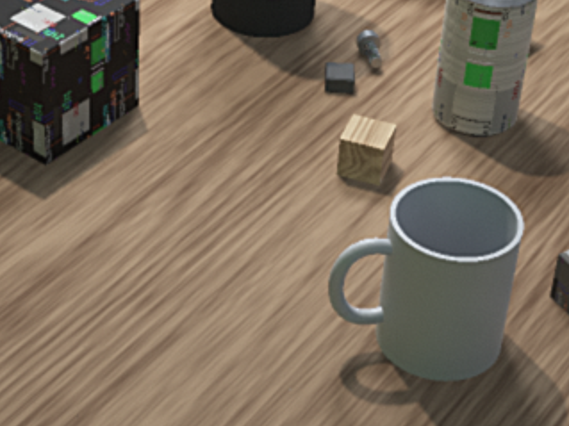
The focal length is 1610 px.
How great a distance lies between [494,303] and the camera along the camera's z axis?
989 millimetres

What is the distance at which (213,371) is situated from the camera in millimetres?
1011

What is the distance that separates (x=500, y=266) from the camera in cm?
96.9

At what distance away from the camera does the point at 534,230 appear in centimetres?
114.1

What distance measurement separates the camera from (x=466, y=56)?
1.181 m

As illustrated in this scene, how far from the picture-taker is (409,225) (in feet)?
3.374

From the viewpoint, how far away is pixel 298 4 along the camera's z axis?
51.62 inches
